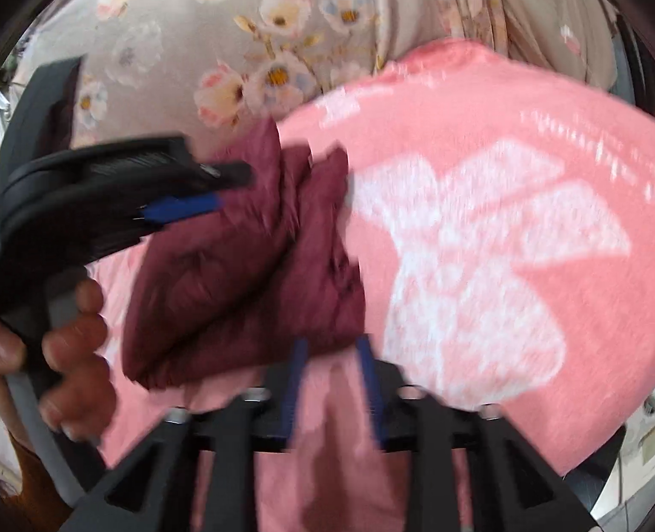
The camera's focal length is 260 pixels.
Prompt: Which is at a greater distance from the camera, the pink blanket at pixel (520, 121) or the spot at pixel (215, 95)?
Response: The spot at pixel (215, 95), by depth.

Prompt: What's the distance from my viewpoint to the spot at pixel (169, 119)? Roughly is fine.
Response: About 62 cm from the camera.

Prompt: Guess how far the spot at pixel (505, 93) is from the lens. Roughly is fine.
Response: Looks like 30 cm.

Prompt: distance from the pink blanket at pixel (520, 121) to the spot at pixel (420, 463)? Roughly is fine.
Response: Somewhere around 37 cm.

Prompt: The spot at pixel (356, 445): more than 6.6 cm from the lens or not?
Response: yes

